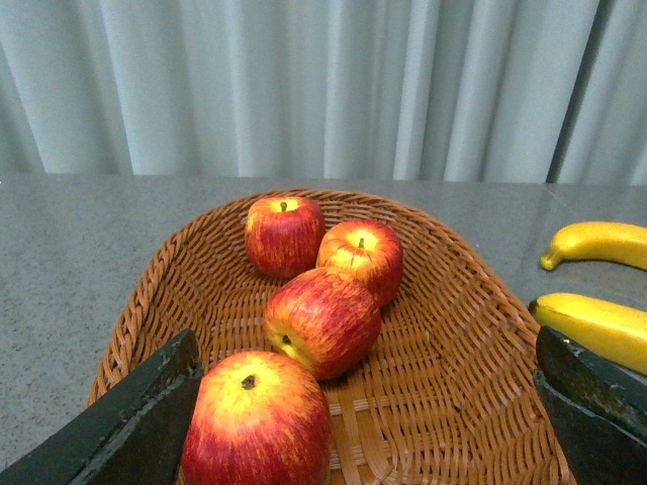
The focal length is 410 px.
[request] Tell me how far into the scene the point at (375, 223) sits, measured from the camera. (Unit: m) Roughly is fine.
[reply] 0.32 m.
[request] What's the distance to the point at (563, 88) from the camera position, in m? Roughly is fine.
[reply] 0.56 m.
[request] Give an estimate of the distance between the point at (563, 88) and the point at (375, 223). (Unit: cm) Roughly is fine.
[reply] 43 cm.
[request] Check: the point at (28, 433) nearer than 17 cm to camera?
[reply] No.
